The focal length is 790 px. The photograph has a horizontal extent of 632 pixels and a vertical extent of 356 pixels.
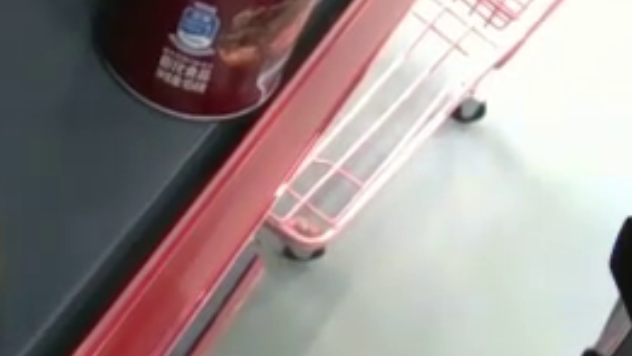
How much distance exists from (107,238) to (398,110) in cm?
139.7

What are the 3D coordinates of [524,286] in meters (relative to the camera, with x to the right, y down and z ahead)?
(0.397, 0.213, 1.548)

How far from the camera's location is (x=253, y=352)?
4.018 feet

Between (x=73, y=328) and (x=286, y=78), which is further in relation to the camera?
(x=286, y=78)

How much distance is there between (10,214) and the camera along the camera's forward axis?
0.225m

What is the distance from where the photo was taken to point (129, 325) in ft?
0.741

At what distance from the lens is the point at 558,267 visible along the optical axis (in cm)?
160.8

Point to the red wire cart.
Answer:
(451, 71)

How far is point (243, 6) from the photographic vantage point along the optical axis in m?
0.233

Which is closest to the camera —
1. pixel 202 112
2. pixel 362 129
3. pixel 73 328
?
pixel 73 328

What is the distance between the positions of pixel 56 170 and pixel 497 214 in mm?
1433

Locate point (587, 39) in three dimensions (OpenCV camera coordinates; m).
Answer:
(0.632, -0.317, 1.975)

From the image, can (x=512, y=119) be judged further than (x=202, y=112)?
Yes

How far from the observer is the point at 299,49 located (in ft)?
1.005

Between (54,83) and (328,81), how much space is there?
11.2 centimetres

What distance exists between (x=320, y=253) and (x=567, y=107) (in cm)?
78.4

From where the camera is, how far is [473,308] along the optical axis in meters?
1.471

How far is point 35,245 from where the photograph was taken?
0.727 ft
